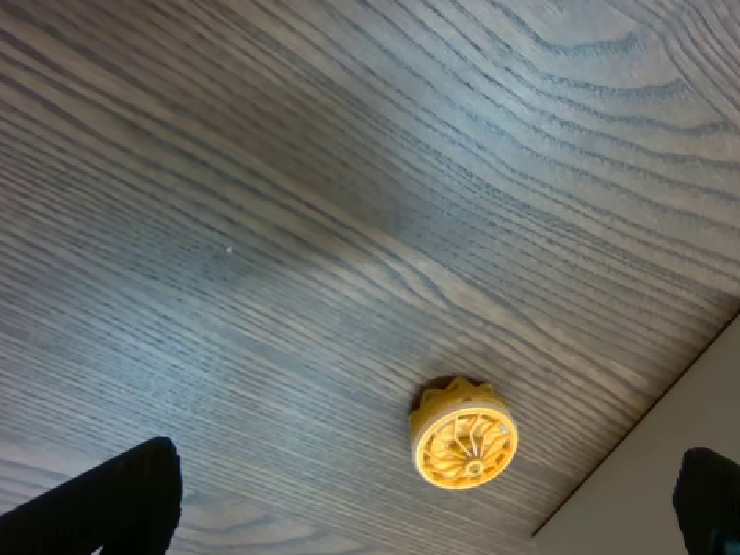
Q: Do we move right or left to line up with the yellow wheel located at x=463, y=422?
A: right
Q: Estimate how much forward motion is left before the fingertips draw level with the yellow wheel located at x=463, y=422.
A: roughly 11.2 cm
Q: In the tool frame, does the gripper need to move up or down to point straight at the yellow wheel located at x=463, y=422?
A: down
